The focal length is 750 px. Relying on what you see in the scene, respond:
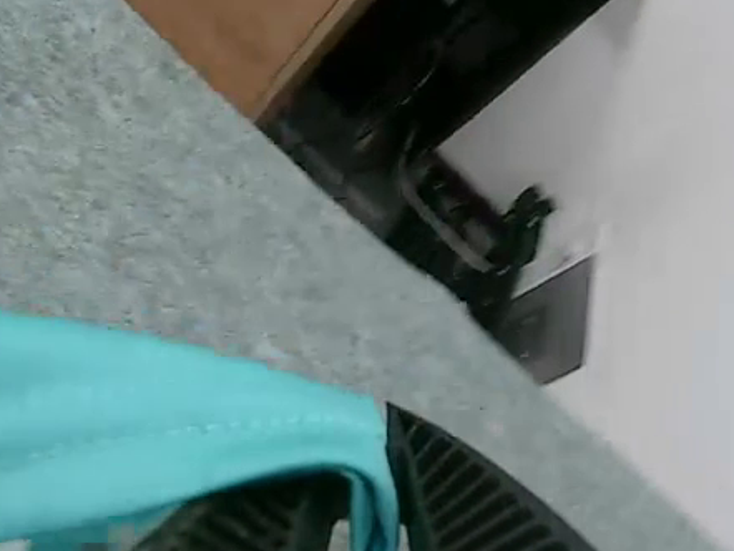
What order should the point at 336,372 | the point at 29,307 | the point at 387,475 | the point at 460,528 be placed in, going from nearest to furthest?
the point at 460,528 < the point at 387,475 < the point at 29,307 < the point at 336,372

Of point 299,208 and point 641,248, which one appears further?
point 641,248

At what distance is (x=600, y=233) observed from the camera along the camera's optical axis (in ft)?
3.62

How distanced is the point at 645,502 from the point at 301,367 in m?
0.22

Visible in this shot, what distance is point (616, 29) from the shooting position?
3.862 ft

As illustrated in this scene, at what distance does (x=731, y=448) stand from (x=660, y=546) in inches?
12.86

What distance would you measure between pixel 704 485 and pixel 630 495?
320 mm

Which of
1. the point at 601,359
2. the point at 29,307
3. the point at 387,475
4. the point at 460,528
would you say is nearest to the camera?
the point at 460,528

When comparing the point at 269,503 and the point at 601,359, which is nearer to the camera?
the point at 269,503

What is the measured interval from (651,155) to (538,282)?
254 millimetres

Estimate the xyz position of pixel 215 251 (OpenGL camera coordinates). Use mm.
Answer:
(-65, 10, -330)

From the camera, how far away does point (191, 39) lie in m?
0.90

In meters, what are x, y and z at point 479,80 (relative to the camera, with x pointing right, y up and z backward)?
(0.191, 0.332, -1.283)

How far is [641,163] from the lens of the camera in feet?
3.68

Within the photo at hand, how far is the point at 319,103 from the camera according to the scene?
1327 millimetres

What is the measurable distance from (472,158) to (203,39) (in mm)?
617

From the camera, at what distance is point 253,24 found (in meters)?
0.86

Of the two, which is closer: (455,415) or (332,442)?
(332,442)

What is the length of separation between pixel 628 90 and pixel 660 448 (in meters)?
0.66

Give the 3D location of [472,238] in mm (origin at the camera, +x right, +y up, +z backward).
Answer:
(186, 66, -1323)

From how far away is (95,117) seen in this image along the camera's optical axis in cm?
33.0

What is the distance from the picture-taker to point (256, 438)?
11.2 cm

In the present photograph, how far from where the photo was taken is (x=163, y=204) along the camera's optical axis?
32.7 centimetres
